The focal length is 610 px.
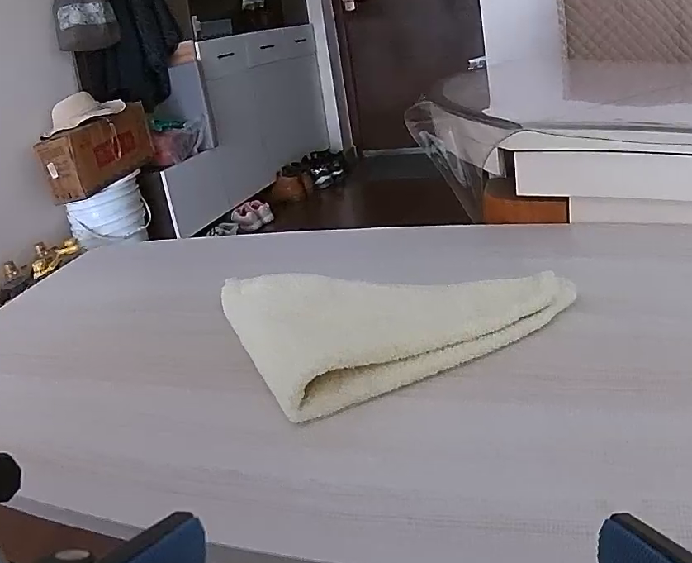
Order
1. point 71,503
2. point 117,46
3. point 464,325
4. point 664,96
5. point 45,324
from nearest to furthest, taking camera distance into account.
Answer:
point 71,503, point 464,325, point 45,324, point 664,96, point 117,46

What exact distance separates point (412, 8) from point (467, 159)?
3.223 meters

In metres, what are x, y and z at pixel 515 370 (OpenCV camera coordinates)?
(0.093, 0.048, 0.325)

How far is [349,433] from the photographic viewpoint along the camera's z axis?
0.972 ft

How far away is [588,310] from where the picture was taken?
0.376 metres

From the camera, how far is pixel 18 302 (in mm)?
596

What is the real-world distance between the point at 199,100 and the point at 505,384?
2.518 meters

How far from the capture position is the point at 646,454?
243mm

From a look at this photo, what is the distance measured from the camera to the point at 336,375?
1.070 feet

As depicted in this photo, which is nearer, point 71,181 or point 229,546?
point 229,546

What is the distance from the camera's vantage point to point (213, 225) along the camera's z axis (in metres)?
2.711

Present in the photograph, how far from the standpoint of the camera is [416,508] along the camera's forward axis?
0.788 feet

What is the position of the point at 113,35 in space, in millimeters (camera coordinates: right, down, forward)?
(-974, -1049, 2298)

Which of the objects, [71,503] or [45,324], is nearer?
[71,503]

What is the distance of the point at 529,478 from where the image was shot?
0.245 metres

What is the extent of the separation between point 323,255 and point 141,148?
197.9 cm

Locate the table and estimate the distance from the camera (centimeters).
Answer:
(452,492), 24.5 centimeters

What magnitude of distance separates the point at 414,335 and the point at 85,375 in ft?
0.779
